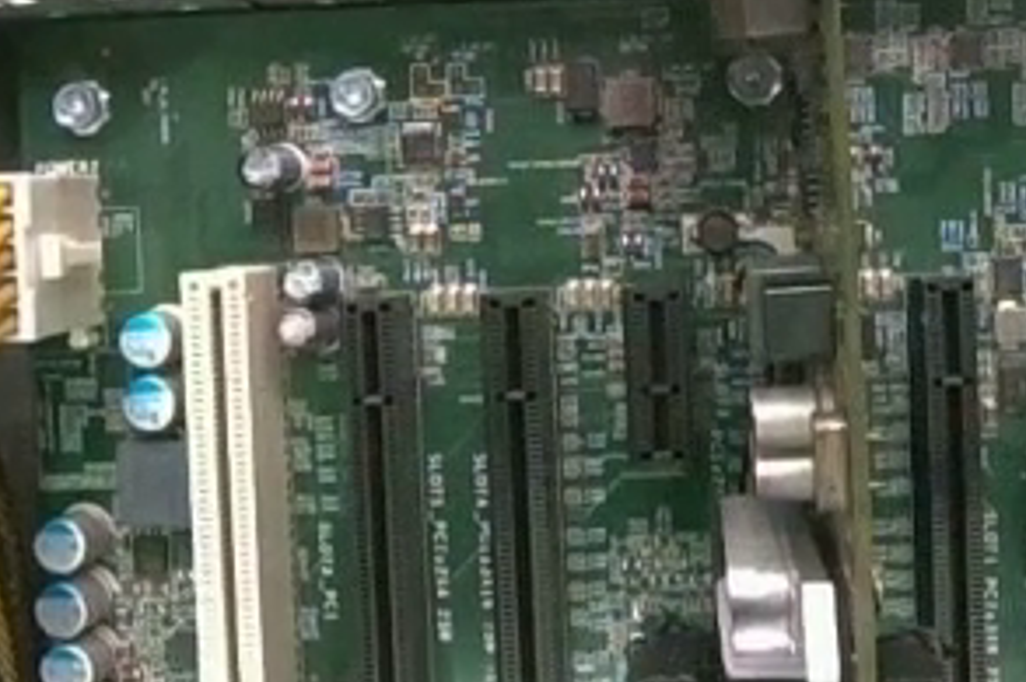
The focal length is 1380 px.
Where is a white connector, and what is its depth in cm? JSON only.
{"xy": [54, 204], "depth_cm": 19.2}
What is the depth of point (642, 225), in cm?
20.4
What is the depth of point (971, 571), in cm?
20.1
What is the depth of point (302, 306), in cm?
19.9
